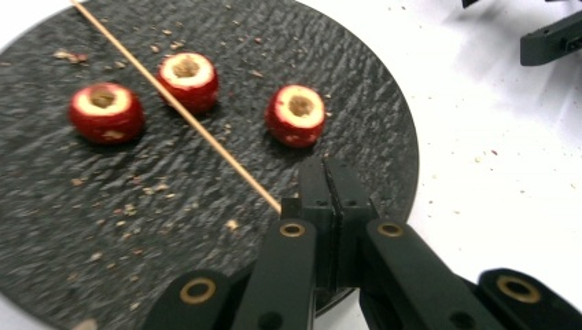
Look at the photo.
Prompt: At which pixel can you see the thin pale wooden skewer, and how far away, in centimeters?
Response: (175,106), 14.8 cm

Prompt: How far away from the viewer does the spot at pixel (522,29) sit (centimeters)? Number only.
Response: 27.4

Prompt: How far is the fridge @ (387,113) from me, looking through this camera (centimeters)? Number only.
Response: not visible

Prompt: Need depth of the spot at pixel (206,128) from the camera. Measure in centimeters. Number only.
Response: 15.4

